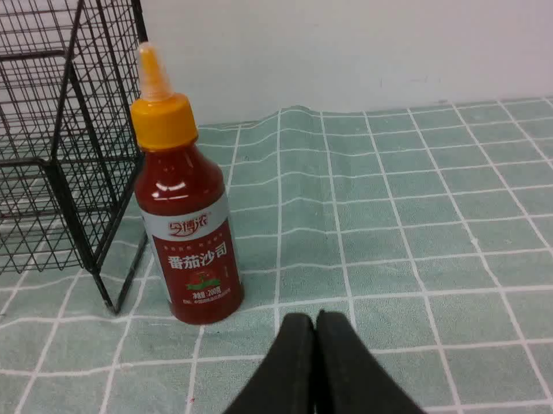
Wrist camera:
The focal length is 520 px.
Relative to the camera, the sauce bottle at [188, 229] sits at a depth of 29.6 centimetres.
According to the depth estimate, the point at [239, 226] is 42.3 centimetres from the camera.
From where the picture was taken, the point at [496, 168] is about 47.0 centimetres away.
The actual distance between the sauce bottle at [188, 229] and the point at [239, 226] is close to 12.9 centimetres.
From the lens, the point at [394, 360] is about 29.9 centimetres away.
